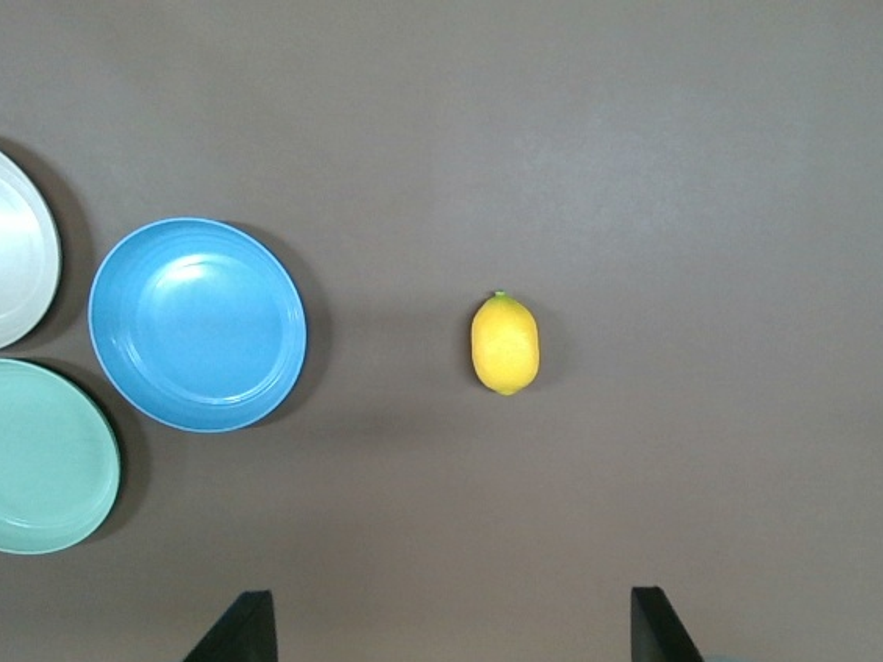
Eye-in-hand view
I'm aiming for the lemon: left or right from here? -> right
How far in front of the end effector tip, along its axis, is the lemon? Report lengths in mm. -> 364 millimeters
What's the image-vertical offset of the lemon from the gripper's line in the wrist camera? Report lengths in mm. -> up 57 millimeters
